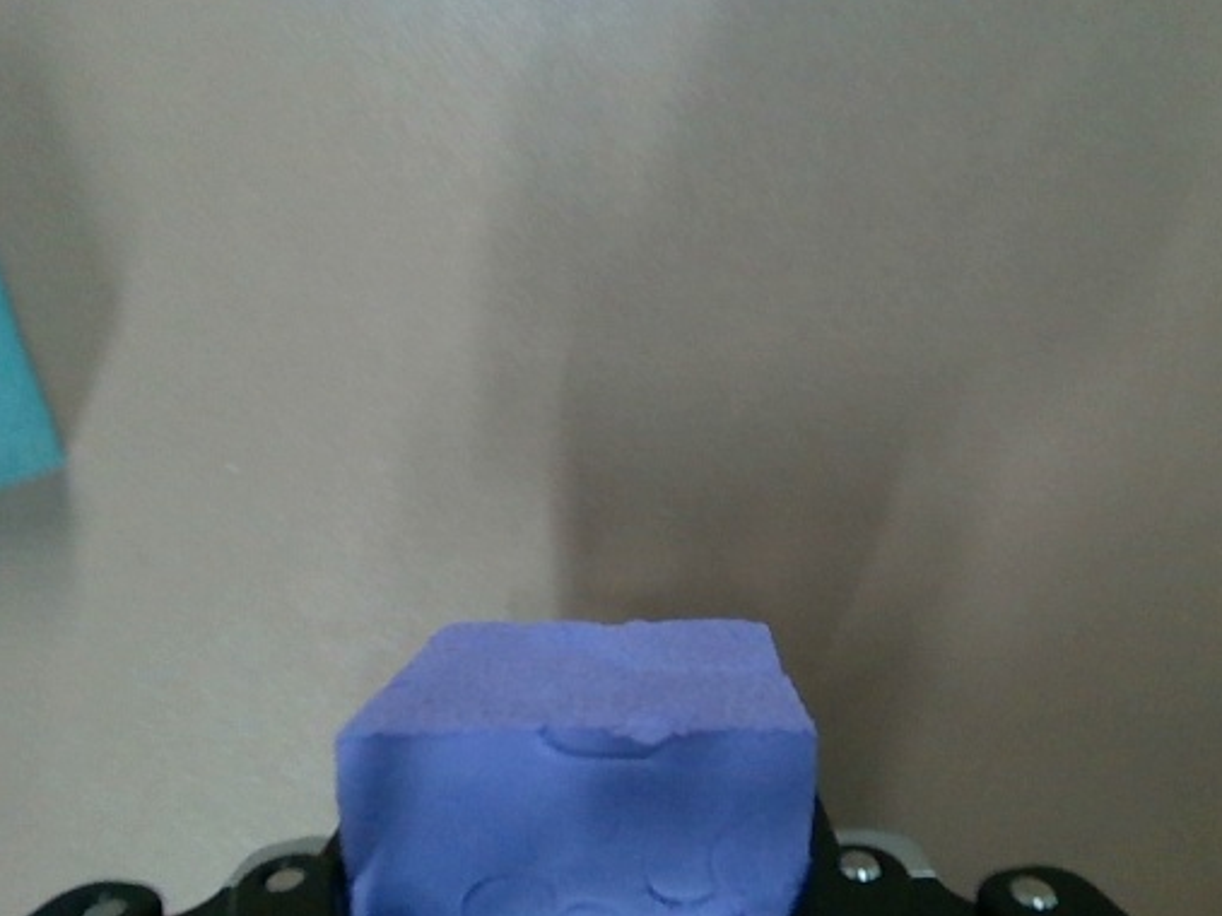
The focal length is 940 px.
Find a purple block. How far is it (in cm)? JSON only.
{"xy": [574, 801], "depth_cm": 10.7}
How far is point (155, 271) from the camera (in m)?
0.200
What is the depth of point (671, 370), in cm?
20.8
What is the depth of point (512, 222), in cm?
20.1
